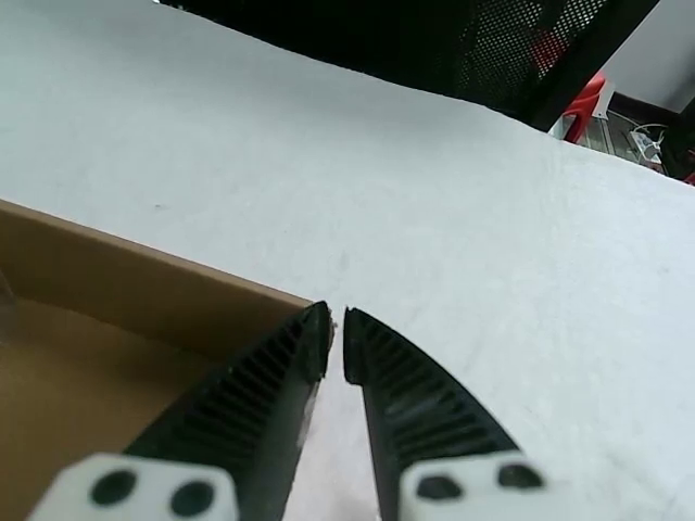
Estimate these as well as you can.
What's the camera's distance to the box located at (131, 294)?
around 6.9 inches
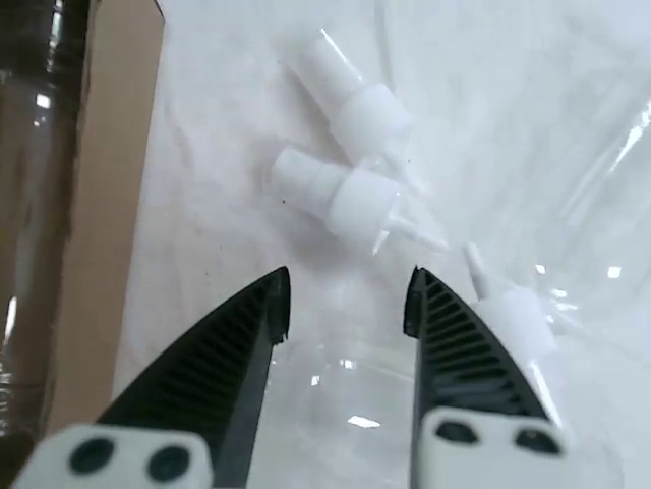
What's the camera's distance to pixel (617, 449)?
around 6.6 inches
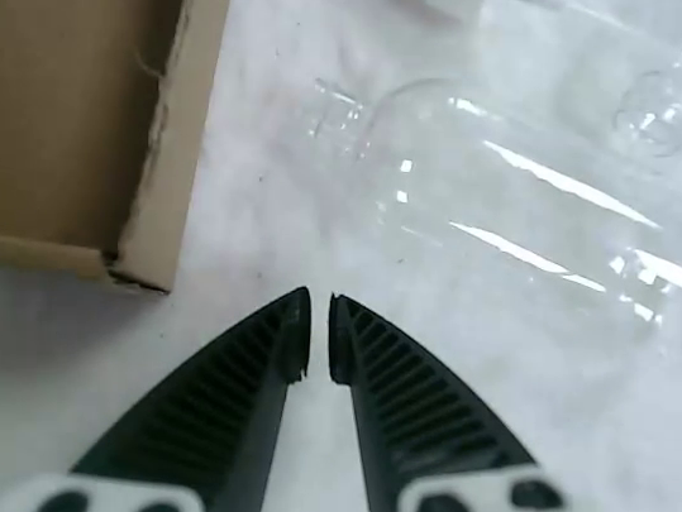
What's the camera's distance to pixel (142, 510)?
around 2.9 inches
